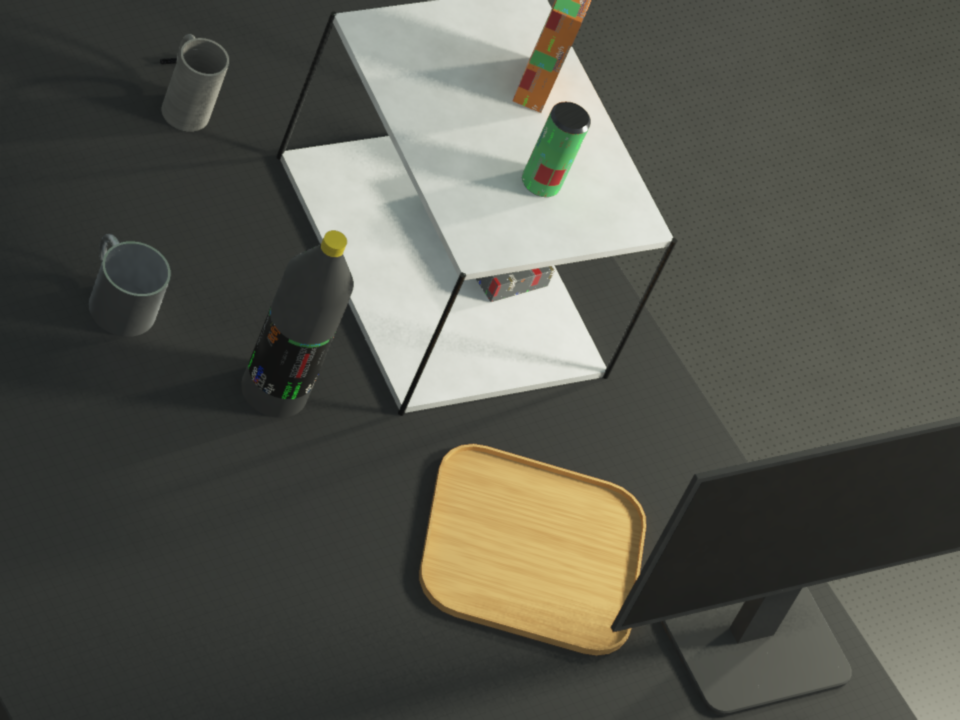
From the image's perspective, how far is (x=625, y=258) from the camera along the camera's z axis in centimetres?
668.5

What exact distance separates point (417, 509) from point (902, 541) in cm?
61.5

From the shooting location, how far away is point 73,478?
16.789 feet

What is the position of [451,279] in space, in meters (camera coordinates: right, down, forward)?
(-0.038, -0.107, 5.478)

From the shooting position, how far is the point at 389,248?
5.481 meters

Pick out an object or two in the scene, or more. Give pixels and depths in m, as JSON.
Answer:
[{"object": "bottle", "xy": [299, 328], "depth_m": 5.129}, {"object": "monitor", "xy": [786, 546], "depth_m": 5.043}]

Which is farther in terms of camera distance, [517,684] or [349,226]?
[349,226]

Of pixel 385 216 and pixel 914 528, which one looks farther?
pixel 385 216

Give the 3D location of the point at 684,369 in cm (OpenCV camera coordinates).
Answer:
(27.4, 1.3, 551.5)

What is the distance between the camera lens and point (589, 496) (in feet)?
17.488

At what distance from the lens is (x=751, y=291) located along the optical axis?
22.047 feet

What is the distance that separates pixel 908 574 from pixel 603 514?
1246 mm

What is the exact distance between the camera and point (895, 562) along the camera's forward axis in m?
5.219

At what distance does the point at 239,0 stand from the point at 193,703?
1.169m

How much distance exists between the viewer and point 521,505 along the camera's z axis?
5289 mm

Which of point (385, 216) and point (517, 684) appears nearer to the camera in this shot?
point (517, 684)

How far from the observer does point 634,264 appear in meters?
6.683

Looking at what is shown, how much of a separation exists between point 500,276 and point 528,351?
10.7cm
